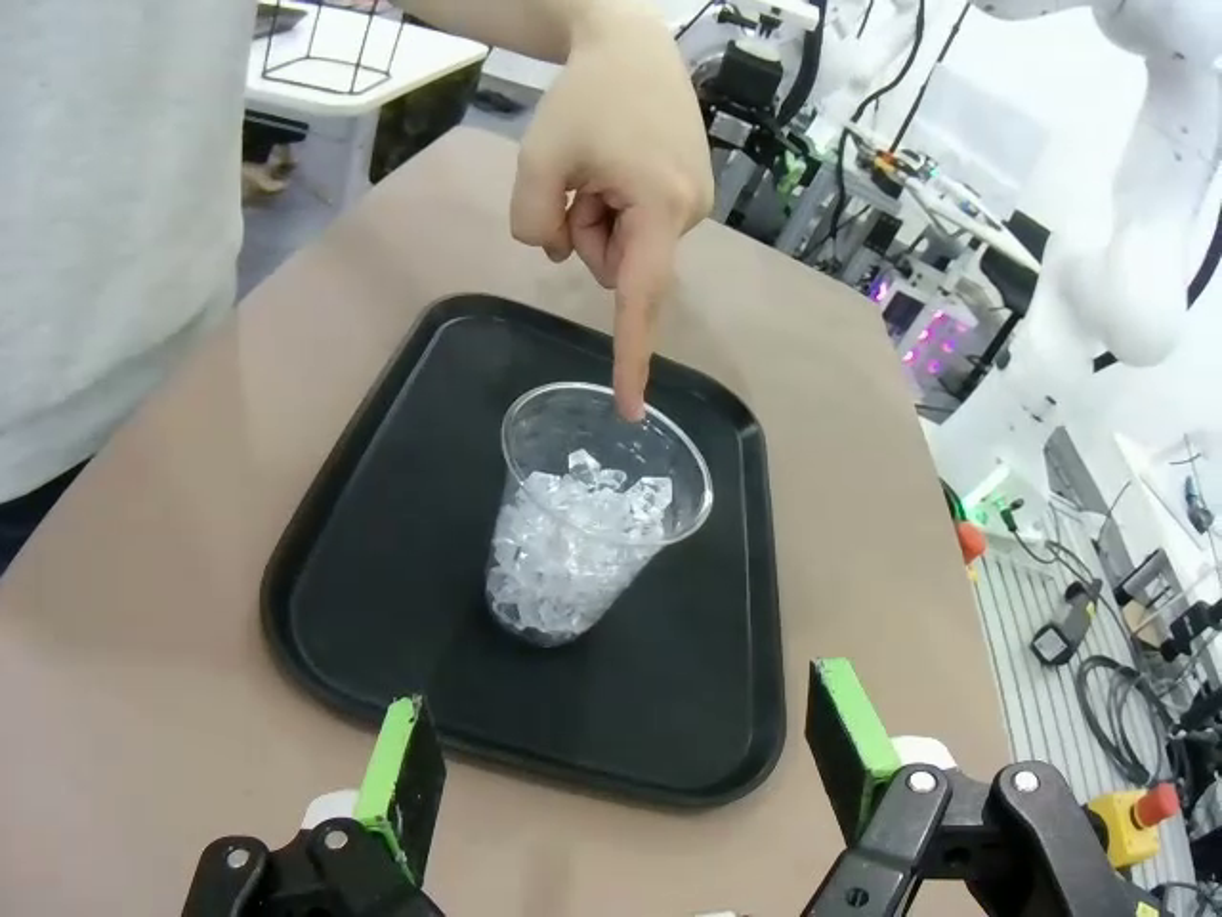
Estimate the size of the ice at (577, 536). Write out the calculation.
Real size ≈ 9.0 cm
Edge pixels: (542, 643), (601, 467)
Size in the image = √((601 - 542)² + (643 - 467)²) = 186 px
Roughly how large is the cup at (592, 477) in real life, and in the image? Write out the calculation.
Real size ≈ 11.0 cm
Edge pixels: (488, 575), (662, 414)
Size in the image = √((662 - 488)² + (575 - 414)²) = 237 px
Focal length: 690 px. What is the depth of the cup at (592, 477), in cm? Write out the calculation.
Distance = focal length × real size / size in the image = 690 × 11.0 / 237 = 32.0 cm
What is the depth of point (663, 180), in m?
0.250
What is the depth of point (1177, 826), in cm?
59.1
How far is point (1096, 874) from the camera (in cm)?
7.3
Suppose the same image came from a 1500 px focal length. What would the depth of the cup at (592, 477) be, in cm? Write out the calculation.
Distance = focal length × real size / size in the image = 1500 × 11.0 / 237 = 69.6 cm
